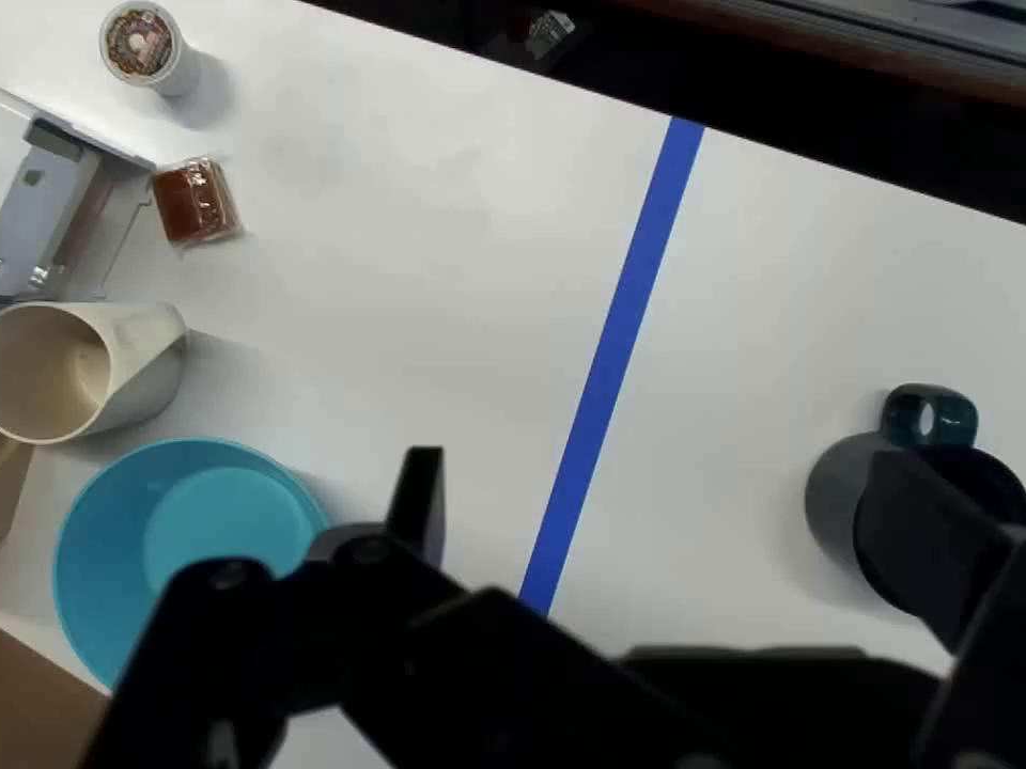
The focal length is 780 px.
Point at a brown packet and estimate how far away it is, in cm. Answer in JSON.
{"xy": [193, 201], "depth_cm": 53.7}
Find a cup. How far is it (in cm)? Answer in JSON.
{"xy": [835, 496], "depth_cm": 48.6}
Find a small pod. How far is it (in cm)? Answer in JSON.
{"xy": [140, 46], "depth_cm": 50.6}
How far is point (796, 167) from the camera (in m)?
0.522
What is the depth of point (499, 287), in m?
0.532
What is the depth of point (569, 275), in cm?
53.0
